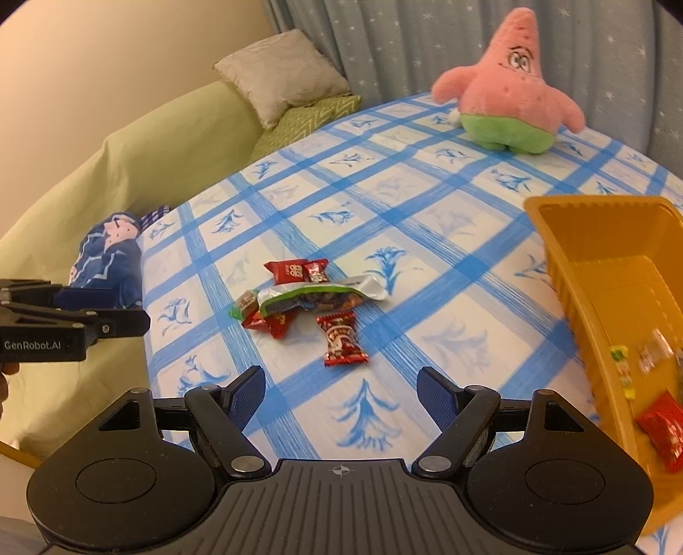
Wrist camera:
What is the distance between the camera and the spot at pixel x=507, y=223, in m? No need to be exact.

0.32

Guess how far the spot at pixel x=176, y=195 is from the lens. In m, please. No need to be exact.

1.15

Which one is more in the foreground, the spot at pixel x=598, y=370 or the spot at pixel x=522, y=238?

spot at pixel x=598, y=370

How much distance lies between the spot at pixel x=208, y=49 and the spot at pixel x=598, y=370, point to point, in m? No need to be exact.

1.72

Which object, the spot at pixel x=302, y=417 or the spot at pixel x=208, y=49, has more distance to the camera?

spot at pixel x=208, y=49

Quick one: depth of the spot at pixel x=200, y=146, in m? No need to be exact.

1.11

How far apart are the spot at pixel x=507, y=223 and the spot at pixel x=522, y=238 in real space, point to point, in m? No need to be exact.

0.03

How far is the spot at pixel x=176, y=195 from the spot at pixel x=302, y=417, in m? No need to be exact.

1.23

